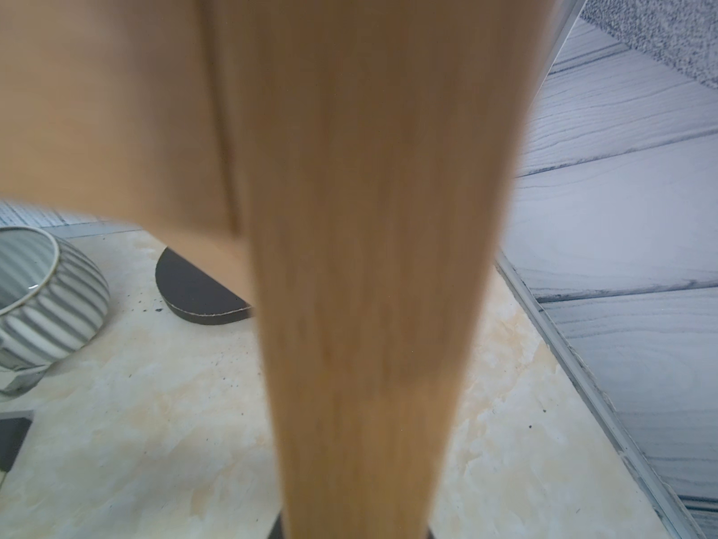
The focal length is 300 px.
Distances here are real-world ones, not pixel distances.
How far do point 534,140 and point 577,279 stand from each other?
0.578ft

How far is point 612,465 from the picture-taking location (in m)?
0.26

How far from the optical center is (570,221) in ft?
1.24

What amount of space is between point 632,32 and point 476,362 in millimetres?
339

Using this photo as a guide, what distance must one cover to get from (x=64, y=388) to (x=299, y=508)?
0.955 ft

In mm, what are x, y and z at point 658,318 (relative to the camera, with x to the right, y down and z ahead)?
(298, 46, 305)

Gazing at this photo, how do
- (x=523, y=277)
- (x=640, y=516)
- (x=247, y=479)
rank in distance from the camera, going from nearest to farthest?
(x=247, y=479) < (x=640, y=516) < (x=523, y=277)

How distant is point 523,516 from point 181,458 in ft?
0.88

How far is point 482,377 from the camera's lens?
0.30 m

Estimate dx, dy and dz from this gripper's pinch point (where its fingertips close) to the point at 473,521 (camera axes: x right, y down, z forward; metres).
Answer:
(0.089, 0.124, 0.131)

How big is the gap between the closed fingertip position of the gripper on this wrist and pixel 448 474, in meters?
0.19

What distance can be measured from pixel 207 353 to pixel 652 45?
50.1 cm

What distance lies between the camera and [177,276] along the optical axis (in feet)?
0.96

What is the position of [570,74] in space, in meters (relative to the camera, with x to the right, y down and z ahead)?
(0.237, -0.204, 0.358)

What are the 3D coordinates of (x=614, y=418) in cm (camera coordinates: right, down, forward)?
(28.0, 15.3, 33.0)

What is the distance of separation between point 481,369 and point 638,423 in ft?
0.63

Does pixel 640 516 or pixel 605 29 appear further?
pixel 605 29

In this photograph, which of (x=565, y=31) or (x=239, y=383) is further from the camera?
(x=565, y=31)

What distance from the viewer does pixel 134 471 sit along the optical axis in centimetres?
21.0

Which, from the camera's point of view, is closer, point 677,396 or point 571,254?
point 677,396

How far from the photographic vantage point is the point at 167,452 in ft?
0.72

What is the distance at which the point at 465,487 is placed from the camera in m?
0.24

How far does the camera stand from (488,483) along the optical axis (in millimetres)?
240

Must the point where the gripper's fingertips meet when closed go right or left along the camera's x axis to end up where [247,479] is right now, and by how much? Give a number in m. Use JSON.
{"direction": "left", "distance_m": 0.083}

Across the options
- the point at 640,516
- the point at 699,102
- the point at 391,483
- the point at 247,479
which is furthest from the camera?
the point at 699,102

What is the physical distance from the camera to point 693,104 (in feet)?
0.92

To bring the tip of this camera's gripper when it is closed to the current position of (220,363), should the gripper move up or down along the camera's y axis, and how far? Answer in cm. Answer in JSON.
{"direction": "down", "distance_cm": 2.4}
